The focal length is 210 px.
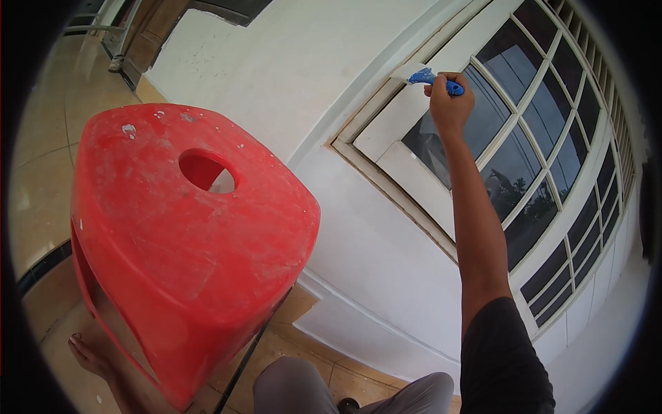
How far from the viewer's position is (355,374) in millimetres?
815

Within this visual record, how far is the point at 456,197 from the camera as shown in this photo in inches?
11.88

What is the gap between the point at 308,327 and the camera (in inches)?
28.85

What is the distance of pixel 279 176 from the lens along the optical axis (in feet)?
0.81

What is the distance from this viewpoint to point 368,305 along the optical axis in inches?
26.16

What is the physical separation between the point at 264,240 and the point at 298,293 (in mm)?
583

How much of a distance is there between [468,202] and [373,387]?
3.445 ft

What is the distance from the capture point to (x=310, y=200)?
0.25 meters

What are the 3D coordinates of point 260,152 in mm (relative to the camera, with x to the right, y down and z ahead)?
(-93, -76, 256)

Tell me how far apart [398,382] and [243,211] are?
133.4 centimetres

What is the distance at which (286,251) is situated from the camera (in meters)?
0.16

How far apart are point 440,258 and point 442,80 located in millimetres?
500

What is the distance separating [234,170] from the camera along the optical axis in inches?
7.91

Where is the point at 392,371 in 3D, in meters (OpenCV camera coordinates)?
(0.305, 0.809, 0.815)

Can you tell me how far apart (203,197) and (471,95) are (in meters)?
0.38

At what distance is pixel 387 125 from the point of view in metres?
0.45

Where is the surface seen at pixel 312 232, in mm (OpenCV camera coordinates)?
(-19, 21, 207)

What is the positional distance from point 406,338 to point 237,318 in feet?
2.73
